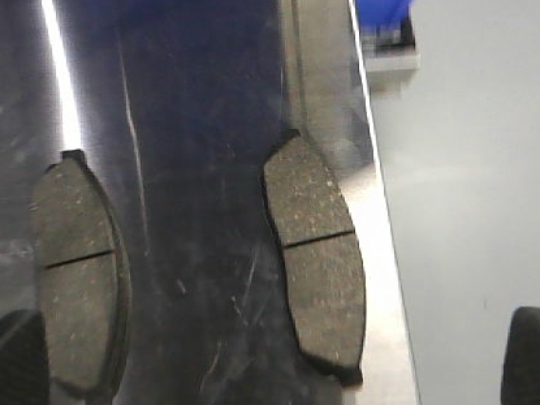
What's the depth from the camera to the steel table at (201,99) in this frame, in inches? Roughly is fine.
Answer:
12 in
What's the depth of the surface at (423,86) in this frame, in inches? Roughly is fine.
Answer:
46 in
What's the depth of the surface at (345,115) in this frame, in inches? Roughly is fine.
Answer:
12 in
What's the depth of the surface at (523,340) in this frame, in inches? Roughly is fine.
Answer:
4 in
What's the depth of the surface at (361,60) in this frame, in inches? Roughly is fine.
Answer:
13 in
